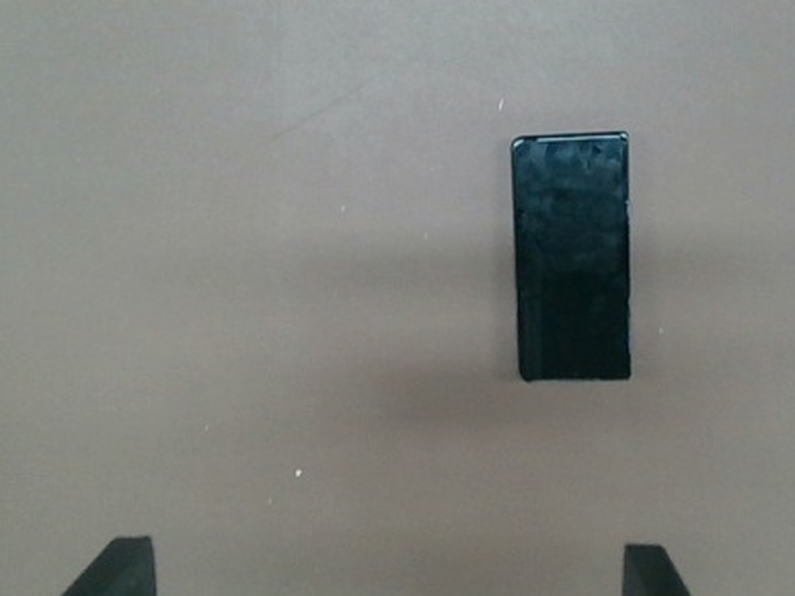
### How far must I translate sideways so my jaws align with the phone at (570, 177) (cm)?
right 8.8 centimetres

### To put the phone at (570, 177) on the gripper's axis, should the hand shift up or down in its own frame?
up

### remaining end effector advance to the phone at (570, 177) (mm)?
336 millimetres

